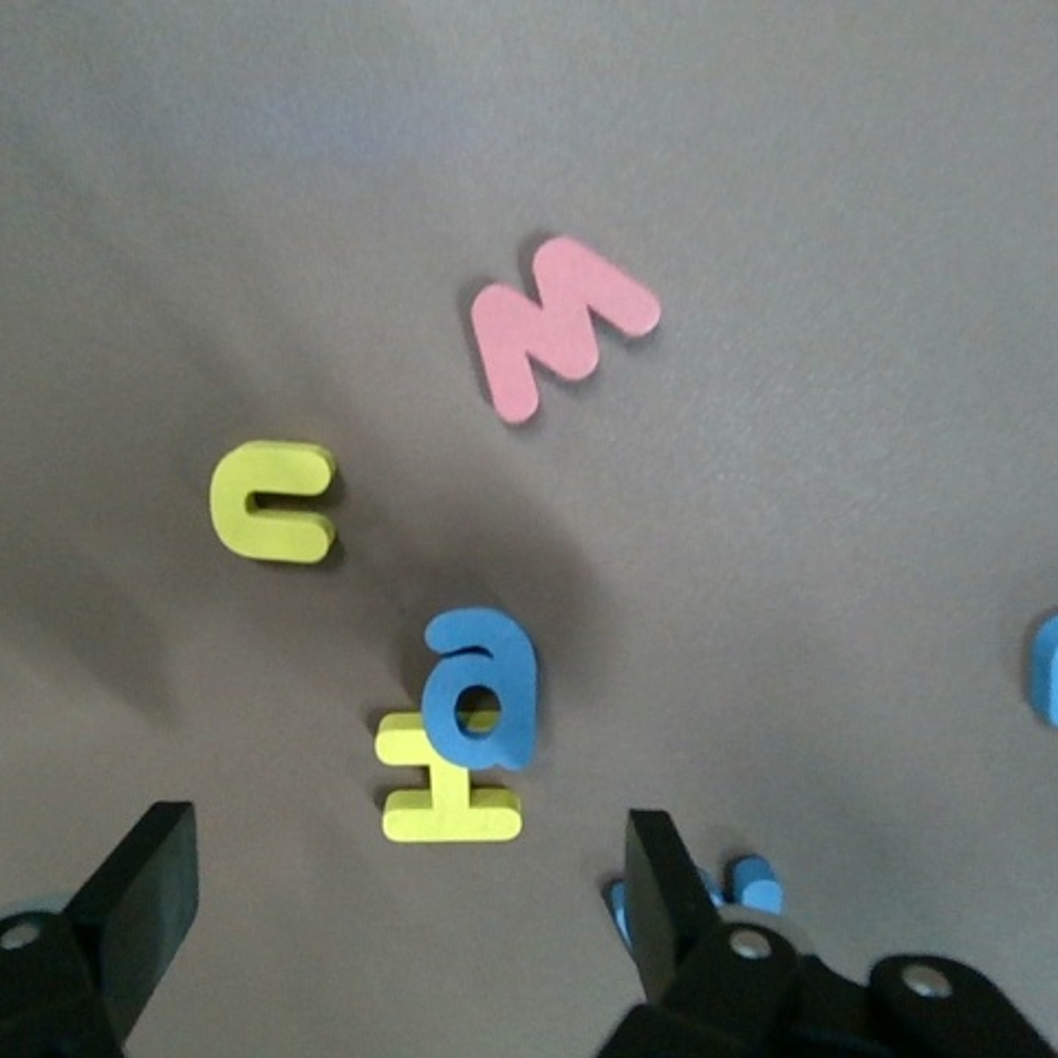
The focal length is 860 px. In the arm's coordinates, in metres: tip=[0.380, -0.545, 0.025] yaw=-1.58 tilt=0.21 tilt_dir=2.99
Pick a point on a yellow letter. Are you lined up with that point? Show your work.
Yellow letter: pixel (446, 785)
Spot straight below the gripper: (422, 783)
Error right in the picture ≈ 0.005 m
Error up in the picture ≈ 0.000 m
Picture right, in the arm's axes = (cos(yaw), sin(yaw)) = (cos(-1.58), sin(-1.58)) = (-0.009, -1.000)
Picture up, in the arm's axes = (-sin(yaw), cos(yaw)) = (1.000, -0.009)
Move = error right * picture right + error up * picture up = 0.005 * (-0.009, -1.000) + 0.000 * (1.000, -0.009) = (0.000, -0.005) m
Target = tip + move = (0.380, -0.545) + (0.000, -0.005) = (0.380, -0.550) m
Length of the move = sqrt(0.000^2 + (-0.005)^2) = 0.005 m
Lined up (within 0.02 m)? 0.005 < 0.02, so yes
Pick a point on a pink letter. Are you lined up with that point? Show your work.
Pink letter: pixel (556, 322)
Spot straight below the gripper: (422, 783)
Error right in the picture ≈ 0.028 m
Error up in the picture ≈ 0.099 m
Picture right, in the arm's axes = (cos(yaw), sin(yaw)) = (cos(-1.58), sin(-1.58)) = (-0.009, -1.000)
Picture up, in the arm's axes = (-sin(yaw), cos(yaw)) = (1.000, -0.009)
Move = error right * picture right + error up * picture up = 0.028 * (-0.009, -1.000) + 0.099 * (1.000, -0.009) = (0.099, -0.029) m
Target = tip + move = (0.380, -0.545) + (0.099, -0.029) = (0.479, -0.574) m
Length of the move = sqrt(0.099^2 + (-0.029)^2) = 0.103 m
Lined up (within 0.02 m)? 0.103 >= 0.02, so no
